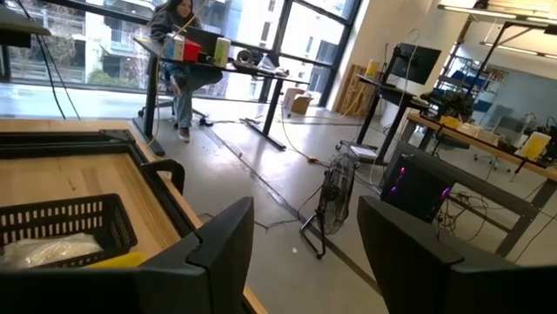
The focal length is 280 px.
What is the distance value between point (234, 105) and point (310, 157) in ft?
4.959

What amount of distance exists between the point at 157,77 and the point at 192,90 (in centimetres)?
33.8

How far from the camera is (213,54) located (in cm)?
235.1

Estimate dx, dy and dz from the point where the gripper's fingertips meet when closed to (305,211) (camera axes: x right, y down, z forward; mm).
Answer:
(152, 404, 2075)

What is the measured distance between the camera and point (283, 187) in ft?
8.015

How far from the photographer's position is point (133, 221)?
0.436 m

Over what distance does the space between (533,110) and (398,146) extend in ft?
9.351

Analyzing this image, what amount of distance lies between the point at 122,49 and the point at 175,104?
1139 mm

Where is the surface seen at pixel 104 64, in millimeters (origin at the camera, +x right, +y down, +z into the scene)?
(-1970, -1007, 3061)

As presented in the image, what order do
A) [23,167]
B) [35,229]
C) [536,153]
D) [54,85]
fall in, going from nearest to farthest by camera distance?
1. [35,229]
2. [23,167]
3. [536,153]
4. [54,85]

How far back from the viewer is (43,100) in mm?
2573

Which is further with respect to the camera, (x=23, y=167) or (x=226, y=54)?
(x=226, y=54)

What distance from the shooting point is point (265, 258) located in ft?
5.312

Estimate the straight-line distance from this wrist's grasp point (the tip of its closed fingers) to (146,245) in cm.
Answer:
37.7

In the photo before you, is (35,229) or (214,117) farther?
(214,117)

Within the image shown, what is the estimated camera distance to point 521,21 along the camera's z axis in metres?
3.715

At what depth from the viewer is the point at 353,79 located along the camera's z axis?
5.361m

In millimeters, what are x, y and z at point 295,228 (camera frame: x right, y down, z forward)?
(79, 499, 1955)

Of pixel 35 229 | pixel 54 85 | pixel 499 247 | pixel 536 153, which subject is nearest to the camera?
pixel 35 229

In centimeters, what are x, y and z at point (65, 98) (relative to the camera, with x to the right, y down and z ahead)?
(-214.9, -56.7, 273.5)

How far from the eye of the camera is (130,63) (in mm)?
3176

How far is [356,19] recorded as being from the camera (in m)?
4.893

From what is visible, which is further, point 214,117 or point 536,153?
point 214,117

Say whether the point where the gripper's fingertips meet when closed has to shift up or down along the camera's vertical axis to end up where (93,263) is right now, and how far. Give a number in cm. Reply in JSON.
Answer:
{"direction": "down", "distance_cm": 9.8}

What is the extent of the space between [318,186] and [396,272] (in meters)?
2.591

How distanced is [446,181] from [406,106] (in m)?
1.045

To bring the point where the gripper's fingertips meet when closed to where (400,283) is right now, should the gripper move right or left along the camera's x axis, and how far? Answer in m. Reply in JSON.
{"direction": "right", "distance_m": 0.021}
